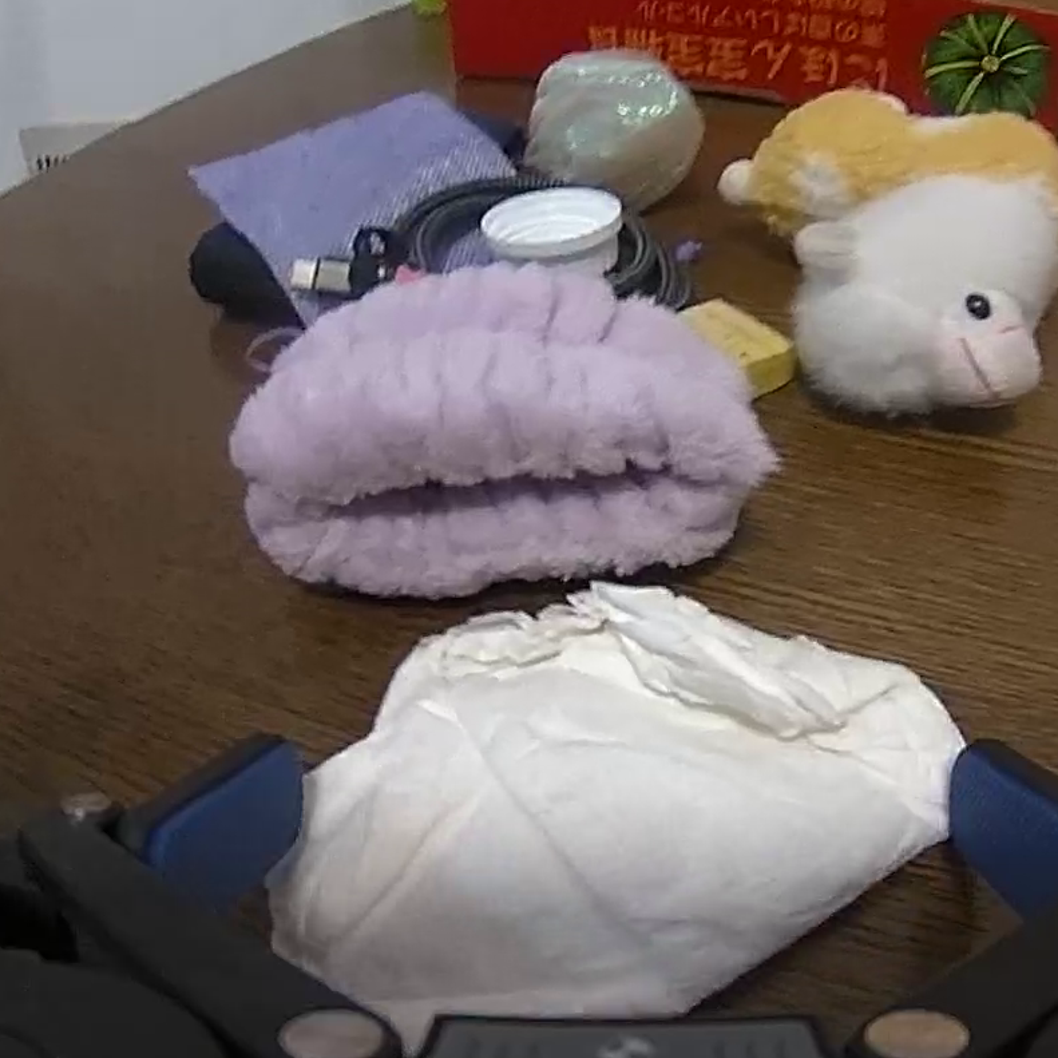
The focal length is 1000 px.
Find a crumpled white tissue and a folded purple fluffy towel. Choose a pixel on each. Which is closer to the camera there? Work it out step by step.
Crumpled white tissue: at (614, 792), depth ≈ 13.9 cm
Folded purple fluffy towel: at (494, 444), depth ≈ 17.2 cm
Compare the depths: 13.9 < 17.2
Closer to the camera: crumpled white tissue
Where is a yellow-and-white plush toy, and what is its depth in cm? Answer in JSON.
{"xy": [922, 257], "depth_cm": 22.4}
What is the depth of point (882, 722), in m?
0.158
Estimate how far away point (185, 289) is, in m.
0.321
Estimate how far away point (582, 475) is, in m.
0.186
